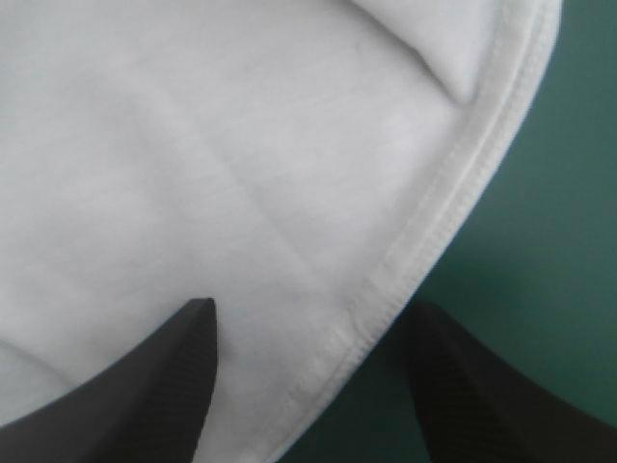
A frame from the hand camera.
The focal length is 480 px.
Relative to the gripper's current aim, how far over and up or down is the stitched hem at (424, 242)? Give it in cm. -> Right 2.6 cm; up 2.6 cm.
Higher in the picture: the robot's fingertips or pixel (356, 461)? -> The robot's fingertips.
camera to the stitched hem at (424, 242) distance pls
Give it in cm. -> 11.3 cm.
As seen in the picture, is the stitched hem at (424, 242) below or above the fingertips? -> Above.
